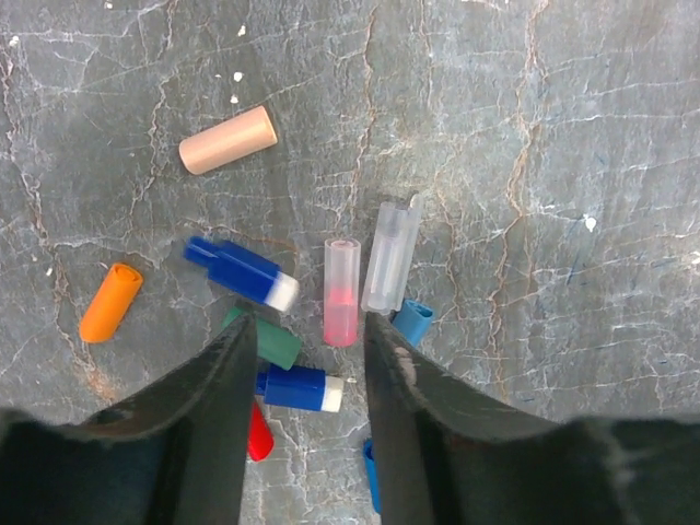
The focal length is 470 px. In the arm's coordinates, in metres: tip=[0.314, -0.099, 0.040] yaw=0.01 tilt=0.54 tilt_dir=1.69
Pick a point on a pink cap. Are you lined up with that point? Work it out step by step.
Pink cap: at (341, 248)
Spot straight below the gripper: (315, 286)
Offset right in the picture: about 0.009 m
Offset up in the picture: about 0.016 m
Picture right, in the arm's axes = (cos(yaw), sin(yaw)) = (cos(0.01), sin(0.01)) = (1.000, 0.010)
Picture up, in the arm's axes = (-sin(yaw), cos(yaw)) = (-0.010, 1.000)
Move = offset right * picture right + offset up * picture up = 0.009 * (1.000, 0.010) + 0.016 * (-0.010, 1.000) = (0.009, 0.016) m
New position = tip + move = (0.314, -0.099) + (0.009, 0.016) = (0.323, -0.083) m
Distance to move = sqrt(0.009^2 + 0.016^2) = 0.018 m
Lined up (within 0.02 m)? 0.018 < 0.02, so yes
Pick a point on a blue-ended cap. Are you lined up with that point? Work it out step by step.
Blue-ended cap: at (412, 319)
Spot straight below the gripper: (315, 286)
Offset right in the picture: about 0.036 m
Offset up in the picture: about -0.010 m
Picture right, in the arm's axes = (cos(yaw), sin(yaw)) = (cos(0.01), sin(0.01)) = (1.000, 0.010)
Picture up, in the arm's axes = (-sin(yaw), cos(yaw)) = (-0.010, 1.000)
Move = offset right * picture right + offset up * picture up = 0.036 * (1.000, 0.010) + (-0.010) * (-0.010, 1.000) = (0.036, -0.010) m
New position = tip + move = (0.314, -0.099) + (0.036, -0.010) = (0.350, -0.109) m
Distance to move = sqrt(0.036^2 + (-0.010)^2) = 0.037 m
Lined up (within 0.02 m)? 0.037 >= 0.02, so no
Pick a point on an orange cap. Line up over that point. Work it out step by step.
Orange cap: at (123, 281)
Spot straight below the gripper: (315, 286)
Offset right in the picture: about -0.070 m
Offset up in the picture: about 0.004 m
Picture right, in the arm's axes = (cos(yaw), sin(yaw)) = (cos(0.01), sin(0.01)) = (1.000, 0.010)
Picture up, in the arm's axes = (-sin(yaw), cos(yaw)) = (-0.010, 1.000)
Move = offset right * picture right + offset up * picture up = -0.070 * (1.000, 0.010) + 0.004 * (-0.010, 1.000) = (-0.070, 0.003) m
New position = tip + move = (0.314, -0.099) + (-0.070, 0.003) = (0.244, -0.096) m
Distance to move = sqrt((-0.070)^2 + 0.003^2) = 0.070 m
Already lined up (within 0.02 m)? 0.070 >= 0.02, so no
